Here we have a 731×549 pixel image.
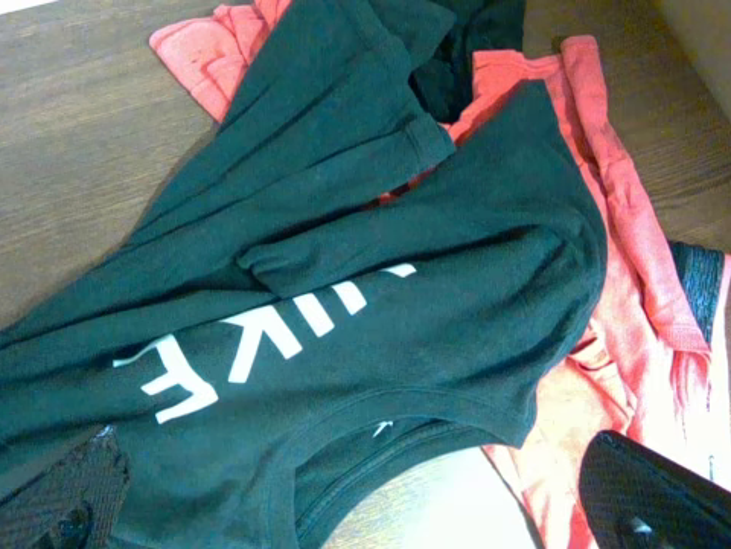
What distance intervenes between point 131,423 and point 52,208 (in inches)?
8.38

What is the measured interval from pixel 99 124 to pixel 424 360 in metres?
0.370

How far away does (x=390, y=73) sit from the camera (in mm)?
440

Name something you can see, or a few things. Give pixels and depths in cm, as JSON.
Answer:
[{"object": "coral-red T-shirt", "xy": [625, 229], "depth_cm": 44.0}]

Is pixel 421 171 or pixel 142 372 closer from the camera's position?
pixel 142 372

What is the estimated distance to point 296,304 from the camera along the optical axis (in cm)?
37.3

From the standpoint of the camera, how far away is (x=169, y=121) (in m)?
0.465

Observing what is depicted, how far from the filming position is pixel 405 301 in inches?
15.09

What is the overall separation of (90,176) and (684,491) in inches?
19.34

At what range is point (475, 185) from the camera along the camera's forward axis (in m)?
0.413

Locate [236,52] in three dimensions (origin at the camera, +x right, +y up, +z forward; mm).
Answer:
(-126, 217, 478)

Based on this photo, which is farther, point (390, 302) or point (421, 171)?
point (421, 171)

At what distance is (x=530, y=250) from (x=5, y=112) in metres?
0.494

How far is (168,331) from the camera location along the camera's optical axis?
0.369 m

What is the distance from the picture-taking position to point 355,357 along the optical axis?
386mm

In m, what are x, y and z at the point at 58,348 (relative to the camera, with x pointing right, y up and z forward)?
(-0.231, -0.056, 0.364)

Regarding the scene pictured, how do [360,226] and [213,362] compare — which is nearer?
[213,362]

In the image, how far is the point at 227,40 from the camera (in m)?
0.481
